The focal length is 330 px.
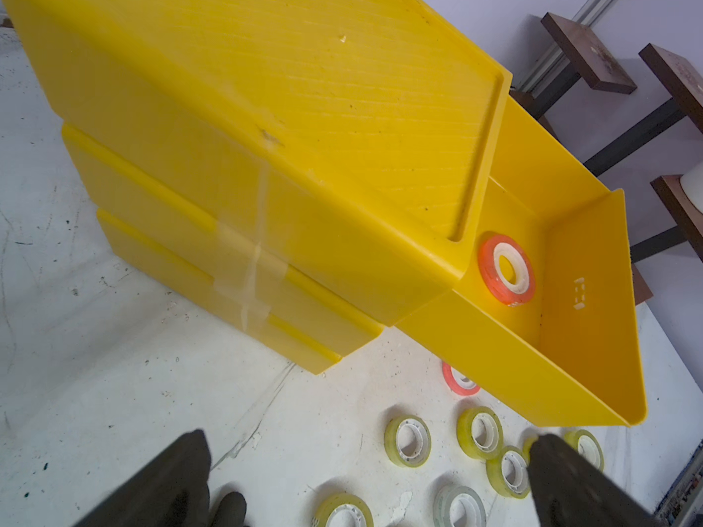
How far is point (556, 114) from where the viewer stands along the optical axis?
697mm

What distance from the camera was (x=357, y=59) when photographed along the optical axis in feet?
0.585

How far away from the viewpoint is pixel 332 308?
20.0 cm

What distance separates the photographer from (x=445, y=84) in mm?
202

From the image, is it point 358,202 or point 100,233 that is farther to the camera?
point 100,233

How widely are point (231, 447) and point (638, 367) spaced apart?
288mm

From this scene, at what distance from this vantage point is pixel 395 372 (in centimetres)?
35.6

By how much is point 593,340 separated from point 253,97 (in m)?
0.236

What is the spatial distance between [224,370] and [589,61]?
671 mm

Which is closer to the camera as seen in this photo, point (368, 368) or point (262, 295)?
point (262, 295)

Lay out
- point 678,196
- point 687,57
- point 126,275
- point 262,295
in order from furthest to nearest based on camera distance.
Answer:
point 687,57 > point 678,196 > point 126,275 > point 262,295

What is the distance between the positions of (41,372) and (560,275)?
15.84 inches

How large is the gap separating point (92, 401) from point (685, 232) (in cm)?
68.4

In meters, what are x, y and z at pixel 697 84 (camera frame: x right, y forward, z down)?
(0.497, 0.446, -0.240)

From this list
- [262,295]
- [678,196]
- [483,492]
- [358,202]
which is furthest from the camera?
[678,196]

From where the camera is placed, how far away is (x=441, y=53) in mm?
215

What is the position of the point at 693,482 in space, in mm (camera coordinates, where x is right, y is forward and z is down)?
(493, 450, 296)

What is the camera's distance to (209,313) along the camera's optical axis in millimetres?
315

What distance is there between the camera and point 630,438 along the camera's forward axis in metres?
0.439

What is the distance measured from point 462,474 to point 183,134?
1.202ft

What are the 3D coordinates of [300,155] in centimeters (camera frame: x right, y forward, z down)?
(-1.9, 13.2, -3.9)

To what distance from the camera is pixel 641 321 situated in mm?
562

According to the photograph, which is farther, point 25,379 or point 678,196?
point 678,196
